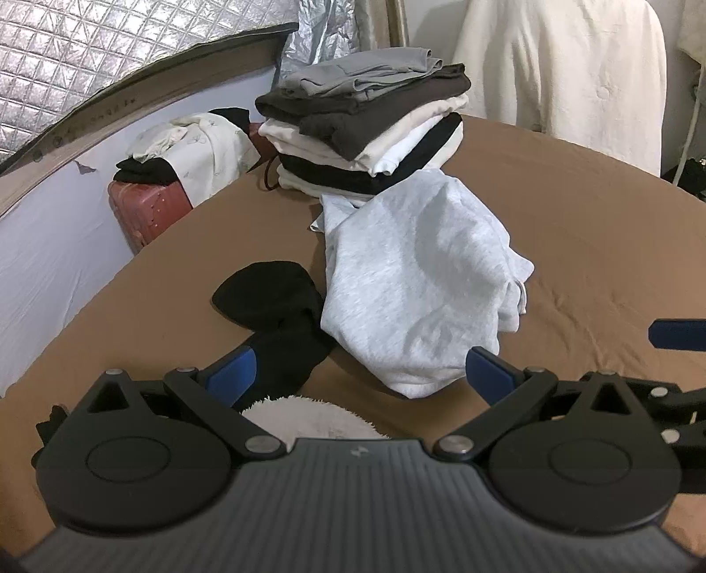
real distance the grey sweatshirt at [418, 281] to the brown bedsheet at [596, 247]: 355 millimetres
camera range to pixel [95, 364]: 367 millimetres
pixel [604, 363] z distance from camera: 306 millimetres
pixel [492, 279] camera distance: 264 millimetres
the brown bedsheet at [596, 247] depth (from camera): 444 millimetres
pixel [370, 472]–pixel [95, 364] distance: 518 millimetres
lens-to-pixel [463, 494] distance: 45 millimetres
